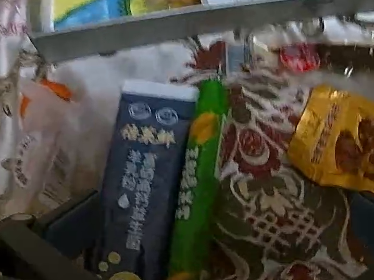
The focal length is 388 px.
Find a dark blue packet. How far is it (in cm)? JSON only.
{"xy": [141, 182], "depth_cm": 18.0}
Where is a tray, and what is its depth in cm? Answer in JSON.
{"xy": [251, 13], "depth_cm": 24.0}
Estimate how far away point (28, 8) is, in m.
0.217
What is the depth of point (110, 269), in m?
0.151
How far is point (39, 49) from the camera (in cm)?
22.0
